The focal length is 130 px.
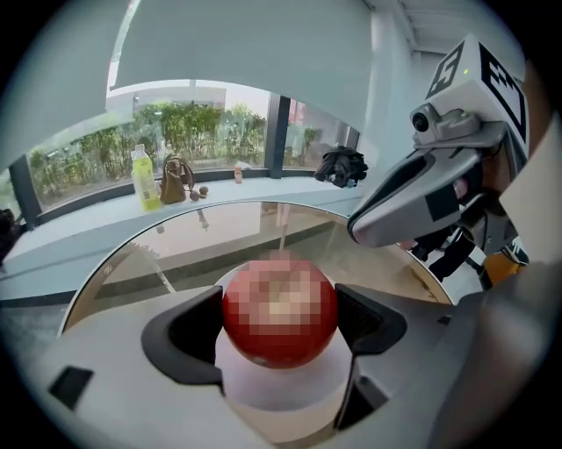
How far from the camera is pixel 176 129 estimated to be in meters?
0.57

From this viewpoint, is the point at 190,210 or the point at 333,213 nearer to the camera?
the point at 190,210

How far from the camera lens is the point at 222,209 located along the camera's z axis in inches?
13.50

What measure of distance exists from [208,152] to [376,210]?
3.247 feet

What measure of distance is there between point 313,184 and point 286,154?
0.36 m

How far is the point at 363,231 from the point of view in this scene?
0.296 ft

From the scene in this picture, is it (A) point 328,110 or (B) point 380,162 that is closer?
(A) point 328,110

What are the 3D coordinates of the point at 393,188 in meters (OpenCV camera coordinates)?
(0.101, -0.033, 0.095)

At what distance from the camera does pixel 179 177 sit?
0.42 meters

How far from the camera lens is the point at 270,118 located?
791mm

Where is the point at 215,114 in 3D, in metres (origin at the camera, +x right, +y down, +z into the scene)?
(-0.414, -0.703, 0.650)

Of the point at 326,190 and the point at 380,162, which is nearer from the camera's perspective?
the point at 326,190

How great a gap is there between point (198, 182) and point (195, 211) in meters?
0.55

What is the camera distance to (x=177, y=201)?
0.48 m

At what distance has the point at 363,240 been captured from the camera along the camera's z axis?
0.308 ft

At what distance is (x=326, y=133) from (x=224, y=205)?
136.1 cm

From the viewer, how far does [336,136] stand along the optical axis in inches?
50.06

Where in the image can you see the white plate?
(282, 389)
